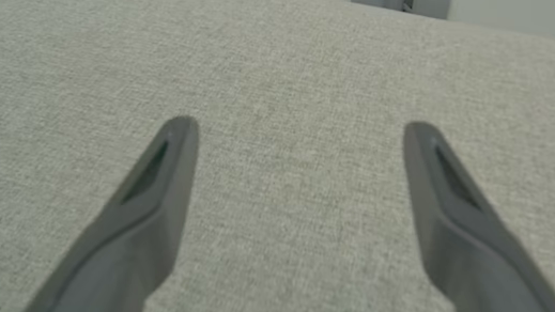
Question: What is the depth value of point (6, 24) (centimeters)?
Answer: 26.6 centimeters

Question: Range to point (201, 24) (centimeters)?
Answer: 27.0 centimeters

Question: Work out how far point (162, 219) is from the camera's viewpoint. Answer in centimeters.
Answer: 8.3 centimeters

Question: Seen from the camera, which is farther off, point (5, 32) or point (358, 279)?
Answer: point (5, 32)

Question: Next, the distance between point (201, 24) and point (5, 32). Answer in centimeters.
Answer: 9.6 centimeters

Question: From the camera's viewpoint, is point (512, 72) closer in than point (220, 0)?
Answer: yep

Question: Measure the straight-line distance from point (220, 0) to point (512, 72). Answer in centimeters.
Answer: 16.5 centimeters

